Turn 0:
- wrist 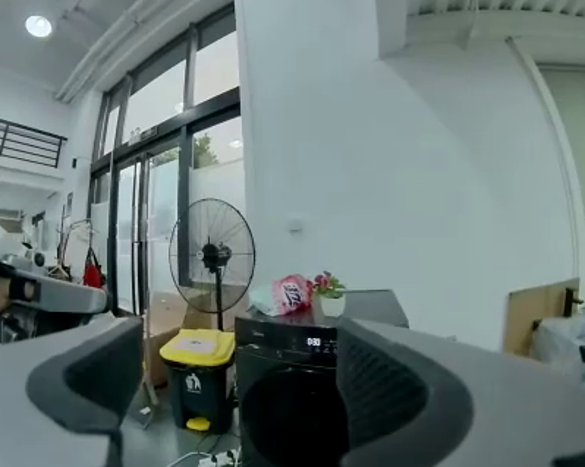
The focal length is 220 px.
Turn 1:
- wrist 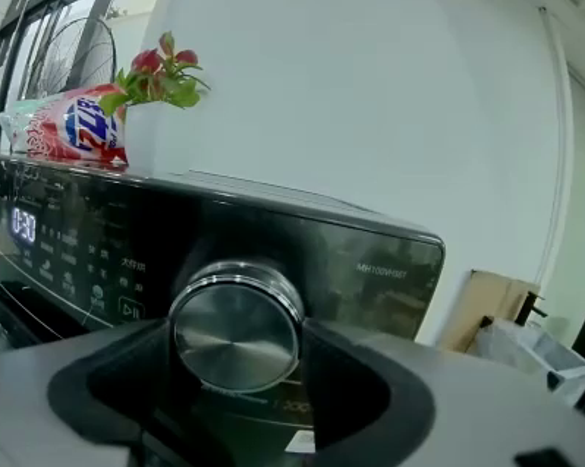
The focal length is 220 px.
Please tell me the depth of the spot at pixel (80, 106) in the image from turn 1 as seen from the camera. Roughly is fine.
0.2 meters
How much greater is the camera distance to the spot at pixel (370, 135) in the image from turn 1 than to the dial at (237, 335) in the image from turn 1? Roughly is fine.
0.7 meters
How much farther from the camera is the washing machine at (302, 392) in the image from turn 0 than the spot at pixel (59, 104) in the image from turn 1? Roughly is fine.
0.5 meters
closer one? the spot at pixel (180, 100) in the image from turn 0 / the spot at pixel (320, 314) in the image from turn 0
The spot at pixel (320, 314) in the image from turn 0
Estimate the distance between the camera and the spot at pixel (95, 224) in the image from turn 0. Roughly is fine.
2.8 meters
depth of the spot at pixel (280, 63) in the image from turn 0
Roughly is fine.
1.6 meters
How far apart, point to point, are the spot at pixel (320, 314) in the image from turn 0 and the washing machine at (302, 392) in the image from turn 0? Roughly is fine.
0.3 meters
